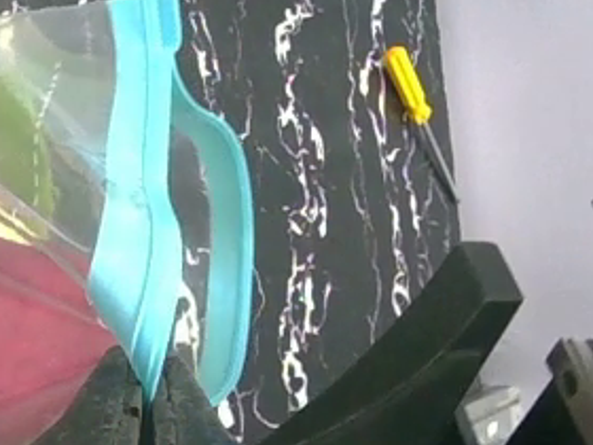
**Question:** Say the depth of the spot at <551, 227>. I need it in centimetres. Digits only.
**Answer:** 86

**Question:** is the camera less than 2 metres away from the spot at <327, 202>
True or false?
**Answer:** True

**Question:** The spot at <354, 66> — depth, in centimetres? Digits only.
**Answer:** 72

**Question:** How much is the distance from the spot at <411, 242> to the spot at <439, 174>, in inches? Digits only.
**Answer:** 3

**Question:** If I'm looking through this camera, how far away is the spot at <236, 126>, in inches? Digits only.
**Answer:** 23

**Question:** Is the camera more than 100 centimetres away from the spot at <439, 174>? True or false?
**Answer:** False

